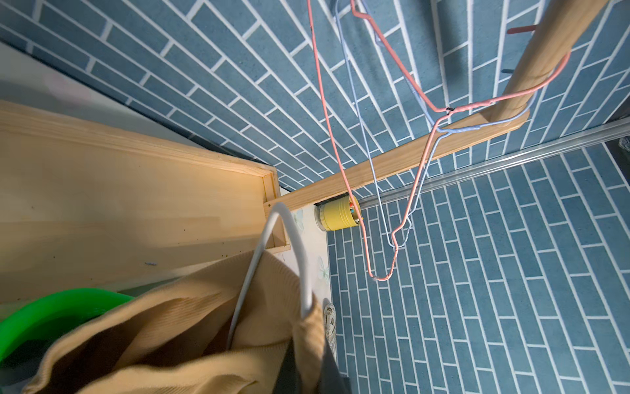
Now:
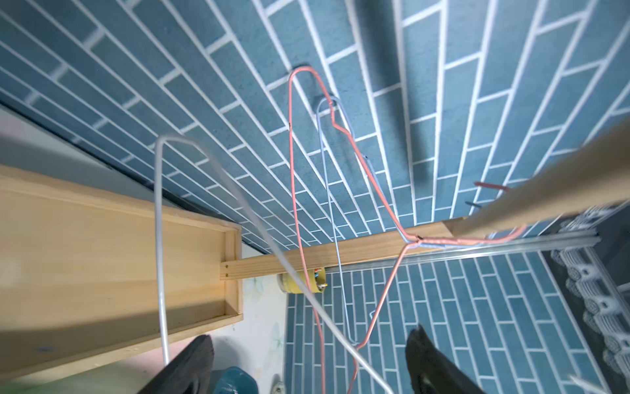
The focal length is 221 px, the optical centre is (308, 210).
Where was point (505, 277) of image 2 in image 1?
[559, 178]
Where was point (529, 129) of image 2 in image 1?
out of view
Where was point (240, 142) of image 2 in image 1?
[265, 70]
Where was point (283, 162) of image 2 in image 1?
[308, 84]
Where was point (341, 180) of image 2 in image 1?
[367, 95]
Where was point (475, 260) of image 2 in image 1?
[523, 167]
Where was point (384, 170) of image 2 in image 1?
[412, 72]
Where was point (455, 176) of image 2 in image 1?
[494, 62]
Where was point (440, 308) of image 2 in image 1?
[483, 222]
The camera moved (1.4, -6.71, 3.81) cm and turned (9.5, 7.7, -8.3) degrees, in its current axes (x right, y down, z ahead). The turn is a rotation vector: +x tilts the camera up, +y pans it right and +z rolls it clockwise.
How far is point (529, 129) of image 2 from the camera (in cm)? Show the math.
Same point in image 1: out of view, so can't triangulate
Depth by eye ~ 32.9 cm
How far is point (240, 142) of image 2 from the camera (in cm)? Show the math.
Same point in image 1: (265, 70)
Lens distortion: small, but non-square pixels can throw off triangulation
Depth by eye ~ 35.5 cm
